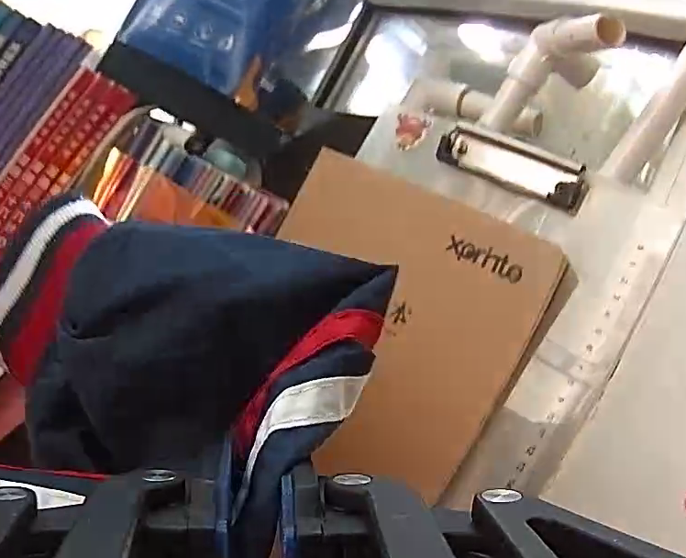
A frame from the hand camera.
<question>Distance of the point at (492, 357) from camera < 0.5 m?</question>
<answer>Yes</answer>
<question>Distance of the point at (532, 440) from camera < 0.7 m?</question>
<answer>Yes</answer>
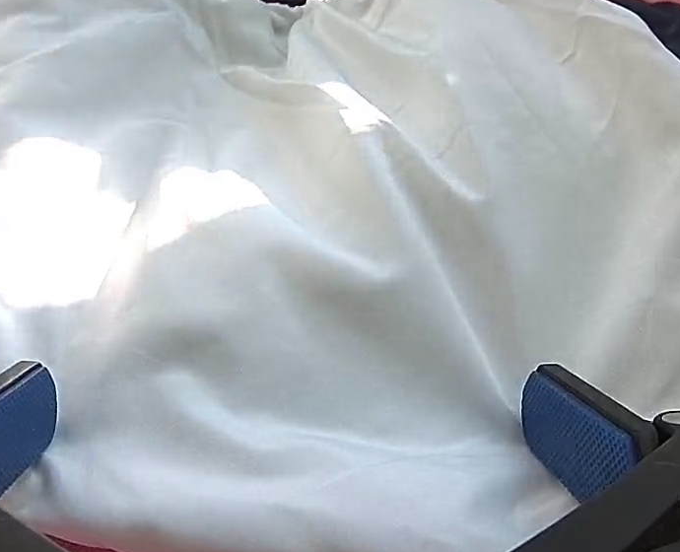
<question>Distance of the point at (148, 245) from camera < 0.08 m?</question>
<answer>No</answer>
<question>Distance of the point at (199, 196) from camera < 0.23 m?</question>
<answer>Yes</answer>
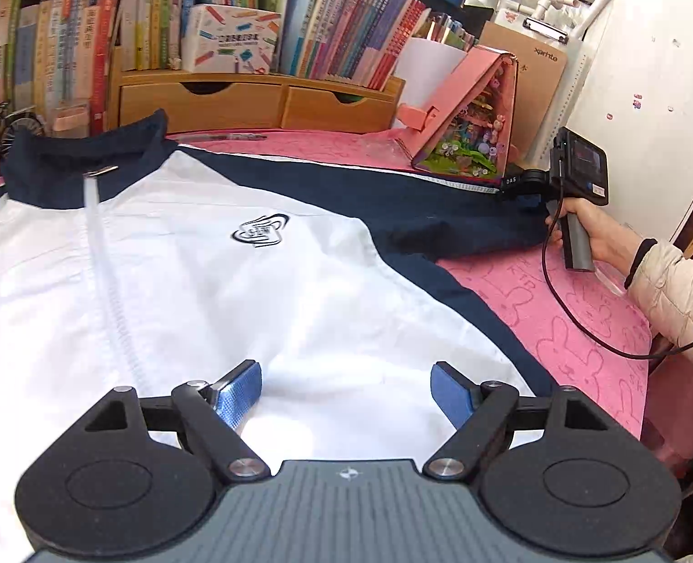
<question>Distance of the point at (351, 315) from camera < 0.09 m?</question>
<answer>No</answer>
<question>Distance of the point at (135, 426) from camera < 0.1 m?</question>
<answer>Yes</answer>
